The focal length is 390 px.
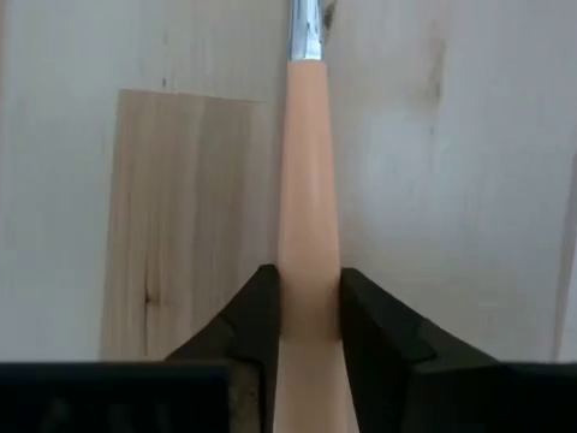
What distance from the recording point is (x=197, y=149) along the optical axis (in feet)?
0.310

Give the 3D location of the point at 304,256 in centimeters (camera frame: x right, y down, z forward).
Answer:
(0.4, 1.0, 9.5)

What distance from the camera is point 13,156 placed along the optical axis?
0.097 metres

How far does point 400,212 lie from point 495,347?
4.8 cm

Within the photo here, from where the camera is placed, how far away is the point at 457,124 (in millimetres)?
100

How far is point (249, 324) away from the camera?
0.071m

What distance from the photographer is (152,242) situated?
0.321 feet

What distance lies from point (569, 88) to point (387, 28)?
1.99 inches

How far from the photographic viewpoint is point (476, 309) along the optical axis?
10.7 centimetres

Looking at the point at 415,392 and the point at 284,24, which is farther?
the point at 284,24

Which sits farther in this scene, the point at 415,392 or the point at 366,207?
the point at 366,207

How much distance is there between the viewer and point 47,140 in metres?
0.097

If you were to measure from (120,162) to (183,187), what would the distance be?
19mm

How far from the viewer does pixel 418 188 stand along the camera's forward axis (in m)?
0.099

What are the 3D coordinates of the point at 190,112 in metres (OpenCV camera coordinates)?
(-0.024, -0.026, 0.095)

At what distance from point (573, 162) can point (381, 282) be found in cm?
6.0

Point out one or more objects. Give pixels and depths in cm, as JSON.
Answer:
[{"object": "orange-handled fork", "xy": [305, 156], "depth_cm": 9.4}]

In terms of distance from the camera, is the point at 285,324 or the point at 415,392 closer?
the point at 415,392
